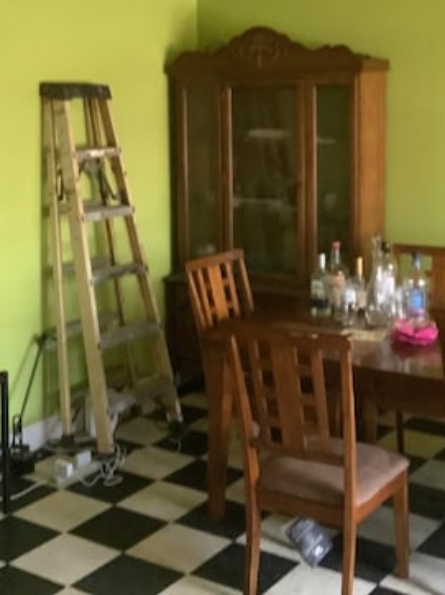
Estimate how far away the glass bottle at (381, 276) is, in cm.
343.8
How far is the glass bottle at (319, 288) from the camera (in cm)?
361.7
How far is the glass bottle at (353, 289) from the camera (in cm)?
349.8
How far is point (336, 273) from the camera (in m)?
3.562
